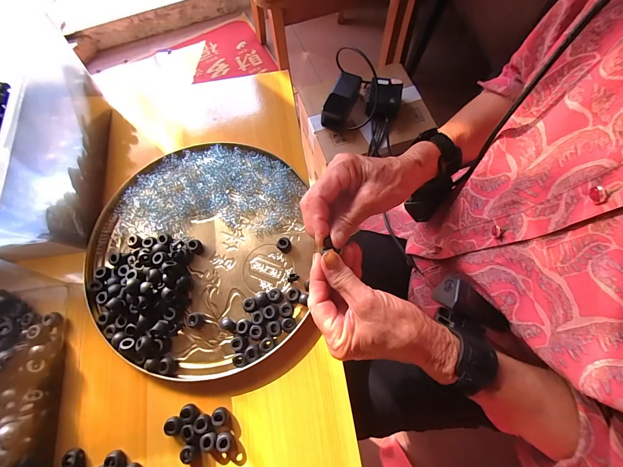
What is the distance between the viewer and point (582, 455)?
0.737 feet

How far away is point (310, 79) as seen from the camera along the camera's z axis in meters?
1.235

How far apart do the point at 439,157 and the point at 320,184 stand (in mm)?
135

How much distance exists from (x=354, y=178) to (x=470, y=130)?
6.05 inches

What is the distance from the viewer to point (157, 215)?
0.370 meters

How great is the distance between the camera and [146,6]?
149.1cm

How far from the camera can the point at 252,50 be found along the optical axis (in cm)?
118.7

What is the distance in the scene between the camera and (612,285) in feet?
0.595

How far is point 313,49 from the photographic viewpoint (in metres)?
1.182

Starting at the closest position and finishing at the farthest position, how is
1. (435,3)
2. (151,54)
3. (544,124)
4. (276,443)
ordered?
(544,124) < (276,443) < (435,3) < (151,54)

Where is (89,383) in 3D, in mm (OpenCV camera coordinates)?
(-251, 169, 320)

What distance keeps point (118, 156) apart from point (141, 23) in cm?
113.0

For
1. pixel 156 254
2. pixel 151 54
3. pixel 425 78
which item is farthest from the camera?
pixel 151 54

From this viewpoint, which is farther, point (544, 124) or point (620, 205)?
point (544, 124)

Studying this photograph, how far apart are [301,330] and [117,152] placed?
16.08 inches

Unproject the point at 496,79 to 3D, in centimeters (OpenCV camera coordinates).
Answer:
(22.0, -18.2, 33.6)

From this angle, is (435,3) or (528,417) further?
(435,3)

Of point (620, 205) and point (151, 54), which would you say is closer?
point (620, 205)

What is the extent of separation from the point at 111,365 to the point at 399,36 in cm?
104.2

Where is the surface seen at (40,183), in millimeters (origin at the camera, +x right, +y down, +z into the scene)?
(-284, -52, 296)

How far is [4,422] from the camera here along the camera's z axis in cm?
27.2

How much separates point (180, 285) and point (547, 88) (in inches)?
15.97

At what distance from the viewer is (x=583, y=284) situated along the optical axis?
20.1 centimetres
